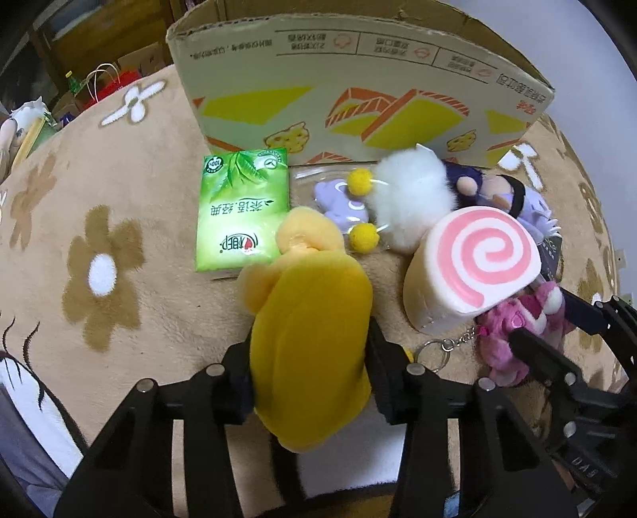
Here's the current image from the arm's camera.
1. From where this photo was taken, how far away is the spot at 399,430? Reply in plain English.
That's 11.9cm.
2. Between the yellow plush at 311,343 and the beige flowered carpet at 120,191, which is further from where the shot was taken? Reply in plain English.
The beige flowered carpet is farther.
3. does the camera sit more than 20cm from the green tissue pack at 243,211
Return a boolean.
false
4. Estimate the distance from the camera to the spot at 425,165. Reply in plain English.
It's 11.3cm away.
